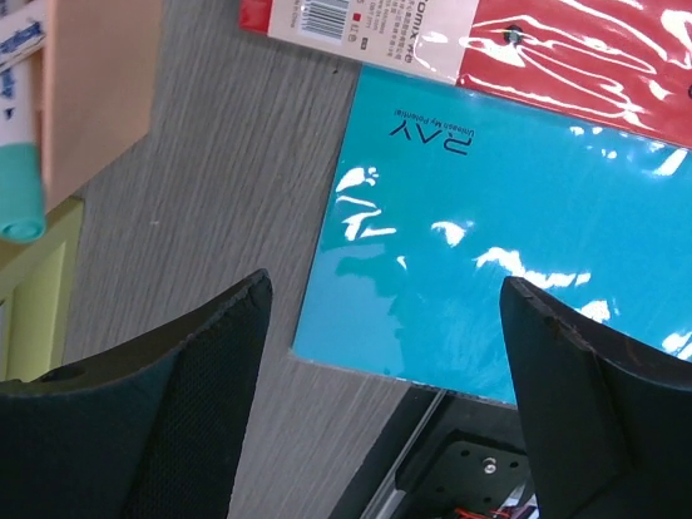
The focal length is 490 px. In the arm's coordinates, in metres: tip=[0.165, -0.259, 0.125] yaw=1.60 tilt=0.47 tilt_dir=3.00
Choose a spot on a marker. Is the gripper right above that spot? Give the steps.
Marker: pixel (23, 225)
Spot straight below the gripper: (375, 170)
Gap right in the image ≈ -0.108 m
Gap up in the image ≈ 0.018 m (as if seen from straight overhead; perspective puts the point's pixel below the landing spot)
Image right, in the arm's axes = (cos(yaw), sin(yaw)) = (cos(1.60), sin(1.60)) = (-0.029, 1.000)
Image up, in the arm's axes = (-sin(yaw), cos(yaw)) = (-1.000, -0.029)
Move = gap right * image right + gap up * image up = -0.108 * (-0.029, 1.000) + 0.018 * (-1.000, -0.029) = (-0.015, -0.109) m
Goal = tip + move = (0.165, -0.259) + (-0.015, -0.109) = (0.150, -0.368) m
Length of the move = sqrt((-0.015)^2 + (-0.109)^2) = 0.110 m
Lined up (within 0.02 m)? 0.110 >= 0.02, so no
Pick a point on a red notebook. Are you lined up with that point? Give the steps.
Red notebook: pixel (653, 26)
Spot straight below the gripper: (375, 170)
Gap right in the image ≈ 0.115 m
Gap up in the image ≈ 0.070 m
Image right, in the arm's axes = (cos(yaw), sin(yaw)) = (cos(1.60), sin(1.60)) = (-0.029, 1.000)
Image up, in the arm's axes = (-sin(yaw), cos(yaw)) = (-1.000, -0.029)
Move = gap right * image right + gap up * image up = 0.115 * (-0.029, 1.000) + 0.070 * (-1.000, -0.029) = (-0.073, 0.113) m
Goal = tip + move = (0.165, -0.259) + (-0.073, 0.113) = (0.092, -0.146) m
Length of the move = sqrt((-0.073)^2 + 0.113^2) = 0.135 m
Lined up (within 0.02 m)? 0.135 >= 0.02, so no
